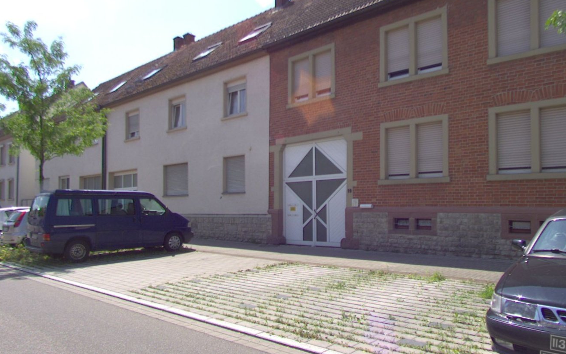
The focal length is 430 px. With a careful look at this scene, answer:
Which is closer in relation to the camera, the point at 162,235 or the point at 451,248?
the point at 451,248

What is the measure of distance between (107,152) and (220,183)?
10.3 metres

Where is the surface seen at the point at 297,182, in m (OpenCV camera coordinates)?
(0.54, 0.19, 15.54)

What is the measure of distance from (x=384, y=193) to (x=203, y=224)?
347 inches

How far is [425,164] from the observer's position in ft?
40.0

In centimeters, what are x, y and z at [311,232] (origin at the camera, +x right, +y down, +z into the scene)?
(114, 215, 1715)

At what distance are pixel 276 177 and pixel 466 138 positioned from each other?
702 centimetres

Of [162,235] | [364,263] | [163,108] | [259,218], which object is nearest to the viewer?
[364,263]

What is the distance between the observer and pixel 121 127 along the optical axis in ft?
79.0

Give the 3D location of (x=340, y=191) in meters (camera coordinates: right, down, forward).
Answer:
(1.92, 0.48, 14.18)

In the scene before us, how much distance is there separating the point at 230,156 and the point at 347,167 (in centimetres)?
585

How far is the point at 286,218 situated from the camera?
15.8 meters

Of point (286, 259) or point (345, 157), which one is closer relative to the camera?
point (286, 259)

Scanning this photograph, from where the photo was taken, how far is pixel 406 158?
41.3ft

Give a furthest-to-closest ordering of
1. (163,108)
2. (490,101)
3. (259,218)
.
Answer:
(163,108), (259,218), (490,101)

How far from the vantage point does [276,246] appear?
1511 cm

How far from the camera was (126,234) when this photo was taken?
1265cm

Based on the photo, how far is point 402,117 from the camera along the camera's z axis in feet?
41.2

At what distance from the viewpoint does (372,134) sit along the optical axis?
13232mm

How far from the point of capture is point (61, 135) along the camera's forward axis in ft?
51.3

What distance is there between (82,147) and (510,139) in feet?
44.6

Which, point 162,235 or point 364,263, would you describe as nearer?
point 364,263

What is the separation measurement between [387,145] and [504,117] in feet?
10.8
